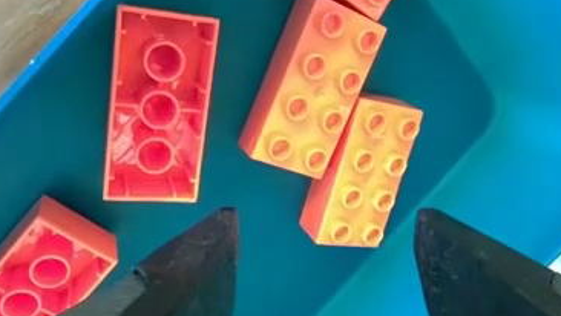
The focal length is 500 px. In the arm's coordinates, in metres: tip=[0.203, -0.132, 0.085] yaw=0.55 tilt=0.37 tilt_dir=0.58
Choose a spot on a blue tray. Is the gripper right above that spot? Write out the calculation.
Blue tray: pixel (501, 66)
Where the gripper would land: (225, 117)
Offset right in the picture ≈ 0.125 m
Offset up in the picture ≈ 0.014 m
Picture right, in the arm's axes = (cos(yaw), sin(yaw)) = (cos(0.55), sin(0.55)) = (0.853, 0.523)
Picture up, in the arm's axes = (-sin(yaw), cos(yaw)) = (-0.523, 0.853)
Move = offset right * picture right + offset up * picture up = 0.125 * (0.853, 0.523) + 0.014 * (-0.523, 0.853) = (0.099, 0.077) m
New position = tip + move = (0.203, -0.132) + (0.099, 0.077) = (0.302, -0.055) m
Length of the move = sqrt(0.099^2 + 0.077^2) = 0.125 m
Lined up (within 0.02 m)? 0.125 >= 0.02, so no
